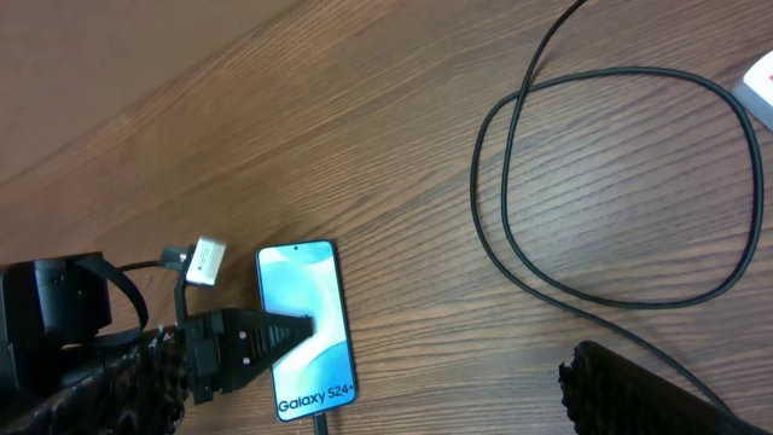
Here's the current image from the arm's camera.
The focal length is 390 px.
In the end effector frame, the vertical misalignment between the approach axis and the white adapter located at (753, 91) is 1.5 inches up.
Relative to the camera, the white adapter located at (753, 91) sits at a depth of 10.4 inches.
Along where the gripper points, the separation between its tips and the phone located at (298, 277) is 9.6 inches.
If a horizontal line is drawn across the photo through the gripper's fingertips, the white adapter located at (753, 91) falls above it.
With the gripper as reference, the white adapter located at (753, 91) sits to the right.
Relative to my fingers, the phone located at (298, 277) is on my left.
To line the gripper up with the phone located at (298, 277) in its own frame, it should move 3.2 inches left and 5.4 inches down.
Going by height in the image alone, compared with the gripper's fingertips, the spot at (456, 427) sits lower.
